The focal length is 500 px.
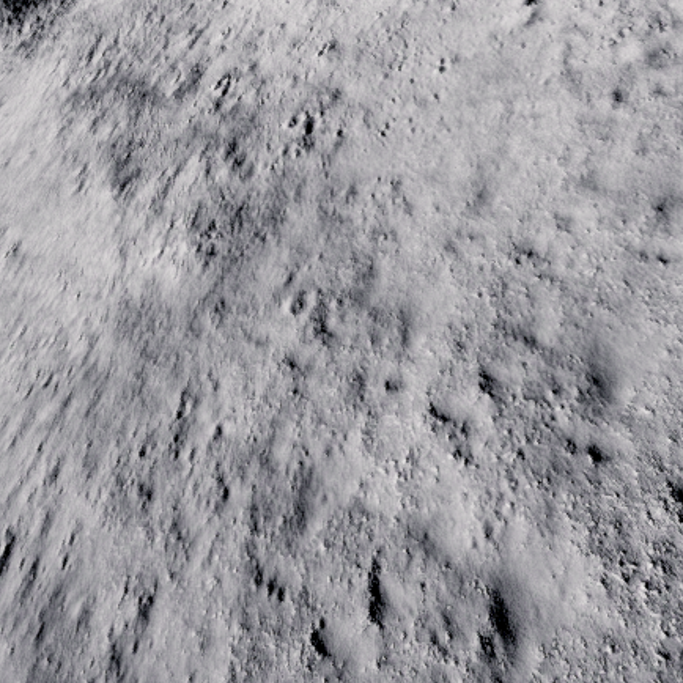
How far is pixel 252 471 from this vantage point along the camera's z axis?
10.7m

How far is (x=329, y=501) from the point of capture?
370 inches

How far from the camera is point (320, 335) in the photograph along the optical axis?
39.2 ft

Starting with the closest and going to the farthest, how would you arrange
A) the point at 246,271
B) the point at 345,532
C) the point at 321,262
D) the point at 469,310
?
the point at 345,532
the point at 469,310
the point at 321,262
the point at 246,271

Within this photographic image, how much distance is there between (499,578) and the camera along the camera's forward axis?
7.21 meters

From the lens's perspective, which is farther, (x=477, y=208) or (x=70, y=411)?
(x=70, y=411)

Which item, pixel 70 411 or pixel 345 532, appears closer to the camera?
pixel 345 532

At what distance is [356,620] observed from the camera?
25.8ft

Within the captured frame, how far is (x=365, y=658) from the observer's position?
7469mm

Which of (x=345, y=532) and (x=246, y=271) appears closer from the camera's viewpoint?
(x=345, y=532)

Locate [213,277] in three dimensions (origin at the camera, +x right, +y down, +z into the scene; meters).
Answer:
(-3.67, -1.91, 15.47)

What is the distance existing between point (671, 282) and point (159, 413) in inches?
464

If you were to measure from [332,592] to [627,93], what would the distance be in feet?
41.8

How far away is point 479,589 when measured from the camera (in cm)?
726

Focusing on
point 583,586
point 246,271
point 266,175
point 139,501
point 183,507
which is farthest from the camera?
point 266,175

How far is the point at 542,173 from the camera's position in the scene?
11.4 meters

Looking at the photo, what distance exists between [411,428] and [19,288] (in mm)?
18992

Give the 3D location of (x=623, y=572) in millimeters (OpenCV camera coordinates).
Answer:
(3839, 3118, 6444)

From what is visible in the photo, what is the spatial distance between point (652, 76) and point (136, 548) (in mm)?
15806

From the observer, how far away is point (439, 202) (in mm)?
12562

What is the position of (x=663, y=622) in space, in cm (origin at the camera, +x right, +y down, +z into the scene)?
(406, 353, 594)

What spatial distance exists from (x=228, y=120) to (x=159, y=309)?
9634 millimetres

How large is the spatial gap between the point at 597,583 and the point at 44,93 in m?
45.7
